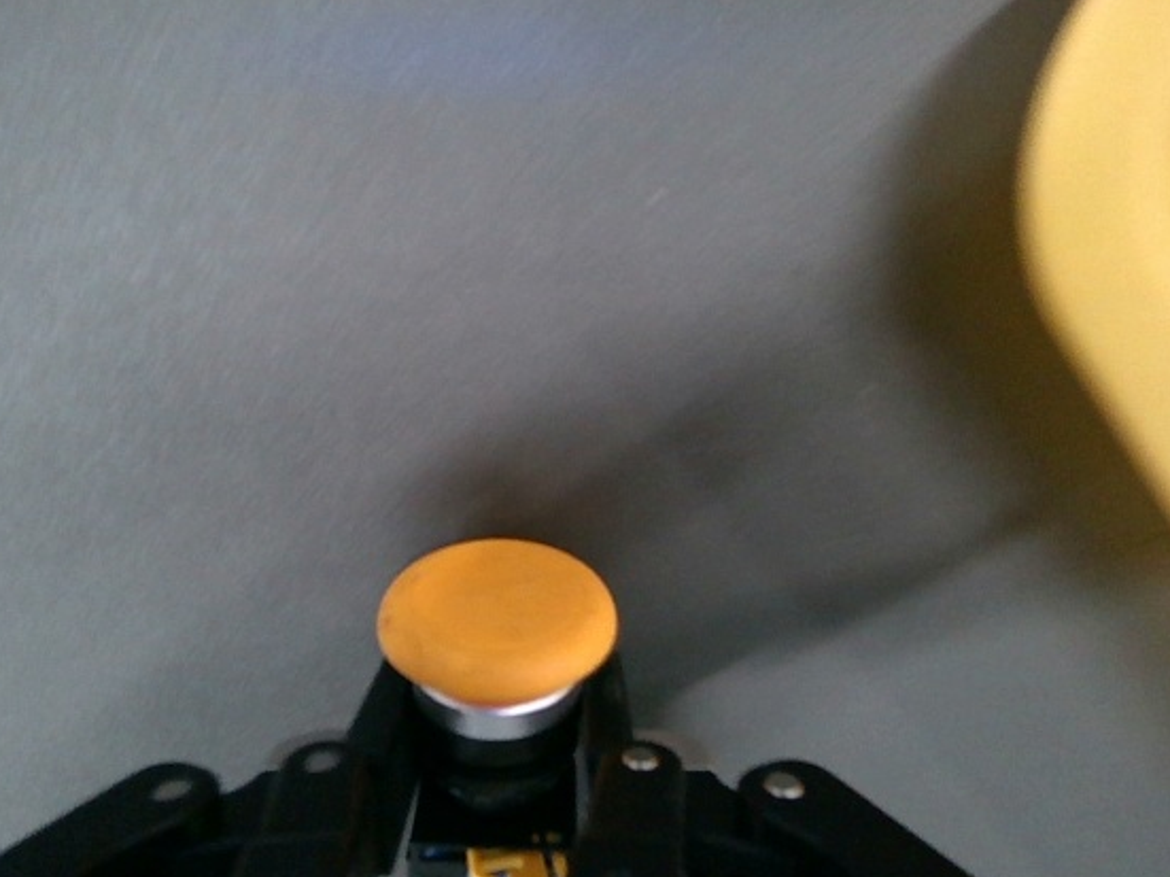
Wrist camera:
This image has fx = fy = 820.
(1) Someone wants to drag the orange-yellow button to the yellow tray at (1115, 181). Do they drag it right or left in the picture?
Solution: right
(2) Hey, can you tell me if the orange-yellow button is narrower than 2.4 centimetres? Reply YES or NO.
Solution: NO
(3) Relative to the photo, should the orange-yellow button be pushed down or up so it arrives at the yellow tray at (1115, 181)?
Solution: up
